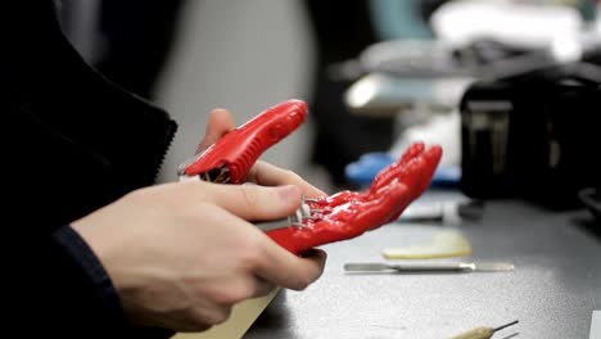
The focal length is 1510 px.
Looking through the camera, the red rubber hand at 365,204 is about 107.4 cm away.
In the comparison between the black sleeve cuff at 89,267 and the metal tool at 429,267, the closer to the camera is the black sleeve cuff.
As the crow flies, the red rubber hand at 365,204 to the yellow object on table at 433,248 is 34.4 cm.
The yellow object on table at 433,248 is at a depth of 140.6 cm.
